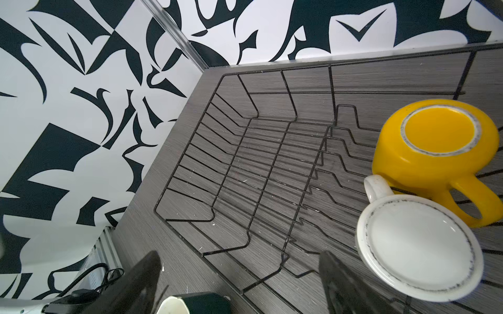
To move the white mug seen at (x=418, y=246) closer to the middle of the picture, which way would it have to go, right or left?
Left.
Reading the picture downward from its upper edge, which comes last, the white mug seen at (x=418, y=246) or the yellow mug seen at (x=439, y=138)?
The white mug.
